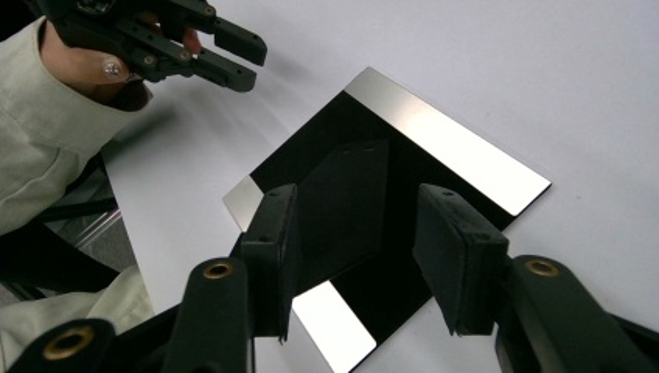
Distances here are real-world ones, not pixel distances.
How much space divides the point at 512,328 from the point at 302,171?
199 mm

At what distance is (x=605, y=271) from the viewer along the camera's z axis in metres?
0.165

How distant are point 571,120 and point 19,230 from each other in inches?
22.05

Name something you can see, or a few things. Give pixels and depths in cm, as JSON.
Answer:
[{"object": "plate", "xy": [443, 140], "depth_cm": 22.4}]

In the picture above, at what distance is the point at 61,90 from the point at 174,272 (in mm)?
162

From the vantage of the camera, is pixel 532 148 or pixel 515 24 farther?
pixel 515 24

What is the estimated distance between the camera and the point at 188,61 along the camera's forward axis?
238 mm

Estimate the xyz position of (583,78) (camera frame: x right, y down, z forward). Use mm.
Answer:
(159, -67, 210)

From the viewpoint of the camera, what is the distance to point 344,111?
0.866 feet

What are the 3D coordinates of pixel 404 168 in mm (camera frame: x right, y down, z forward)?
(50, -12, 225)

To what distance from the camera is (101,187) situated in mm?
1532

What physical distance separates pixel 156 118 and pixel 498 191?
0.326 meters

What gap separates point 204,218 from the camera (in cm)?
26.9

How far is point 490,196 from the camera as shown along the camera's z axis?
199 mm

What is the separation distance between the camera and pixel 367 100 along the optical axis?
26.1 centimetres

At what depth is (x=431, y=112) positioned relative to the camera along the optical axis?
0.236 m

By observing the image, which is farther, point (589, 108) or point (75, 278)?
point (75, 278)

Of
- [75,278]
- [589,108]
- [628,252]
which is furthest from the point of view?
[75,278]
